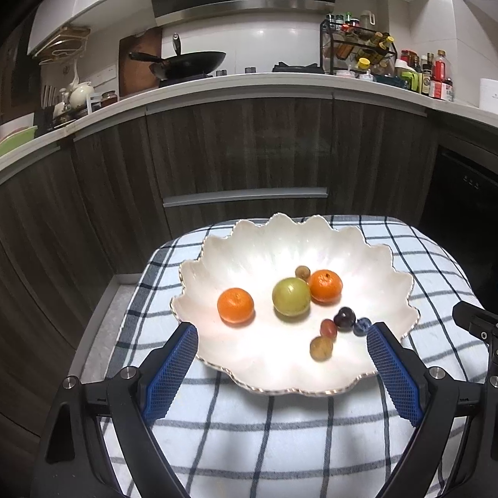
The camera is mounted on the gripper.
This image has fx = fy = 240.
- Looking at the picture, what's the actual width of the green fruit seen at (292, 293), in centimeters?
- 4.5 cm
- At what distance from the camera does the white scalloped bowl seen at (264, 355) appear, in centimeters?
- 24.7 cm
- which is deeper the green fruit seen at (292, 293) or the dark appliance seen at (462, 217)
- The dark appliance
